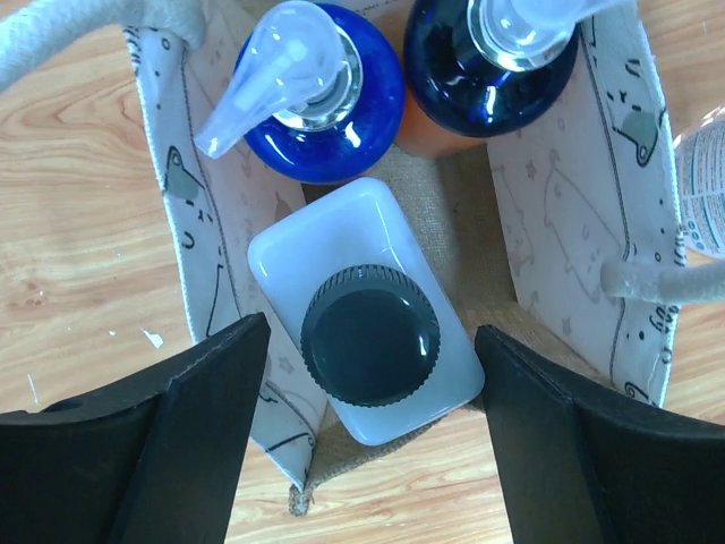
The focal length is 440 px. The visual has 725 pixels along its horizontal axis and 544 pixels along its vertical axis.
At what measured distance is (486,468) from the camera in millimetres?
318

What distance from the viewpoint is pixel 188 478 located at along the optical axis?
0.092 m

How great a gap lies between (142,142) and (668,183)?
0.896 feet

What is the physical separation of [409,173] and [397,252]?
0.165 metres

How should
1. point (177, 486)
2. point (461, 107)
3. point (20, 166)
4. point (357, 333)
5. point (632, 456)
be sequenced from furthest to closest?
point (20, 166)
point (461, 107)
point (357, 333)
point (177, 486)
point (632, 456)

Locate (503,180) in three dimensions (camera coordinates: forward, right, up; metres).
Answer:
(0.253, 0.077, 0.055)

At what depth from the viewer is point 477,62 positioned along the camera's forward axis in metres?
0.120

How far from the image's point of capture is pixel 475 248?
11.25 inches

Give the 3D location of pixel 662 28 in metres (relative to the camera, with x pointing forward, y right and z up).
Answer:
(0.262, 0.175, 0.148)

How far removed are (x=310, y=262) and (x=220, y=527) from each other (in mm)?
73

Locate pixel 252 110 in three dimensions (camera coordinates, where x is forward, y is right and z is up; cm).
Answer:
(10.0, -2.7, 3.7)

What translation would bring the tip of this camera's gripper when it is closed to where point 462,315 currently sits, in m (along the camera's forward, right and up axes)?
(0.142, 0.062, -0.007)

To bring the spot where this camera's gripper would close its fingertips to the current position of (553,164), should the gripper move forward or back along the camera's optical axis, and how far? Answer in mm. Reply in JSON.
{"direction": "forward", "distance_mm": 39}

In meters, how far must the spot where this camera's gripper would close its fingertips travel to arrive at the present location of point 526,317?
0.139

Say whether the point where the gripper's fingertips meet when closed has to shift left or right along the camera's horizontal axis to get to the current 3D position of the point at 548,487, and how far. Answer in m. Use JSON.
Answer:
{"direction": "right", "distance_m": 0.037}

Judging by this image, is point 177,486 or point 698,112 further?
point 698,112

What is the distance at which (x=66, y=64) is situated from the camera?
0.851 feet

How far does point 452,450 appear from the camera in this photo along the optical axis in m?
0.315

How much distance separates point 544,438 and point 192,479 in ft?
0.244

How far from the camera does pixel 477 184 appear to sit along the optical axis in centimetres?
27.7

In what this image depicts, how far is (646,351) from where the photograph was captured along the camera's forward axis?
14.3 cm

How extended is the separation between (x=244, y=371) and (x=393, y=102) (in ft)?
0.308

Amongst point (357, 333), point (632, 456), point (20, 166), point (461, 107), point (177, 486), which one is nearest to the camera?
point (632, 456)

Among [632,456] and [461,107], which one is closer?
[632,456]

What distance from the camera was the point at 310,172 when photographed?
0.143 metres

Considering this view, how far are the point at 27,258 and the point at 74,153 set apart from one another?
7.6cm

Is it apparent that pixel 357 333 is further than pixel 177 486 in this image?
Yes
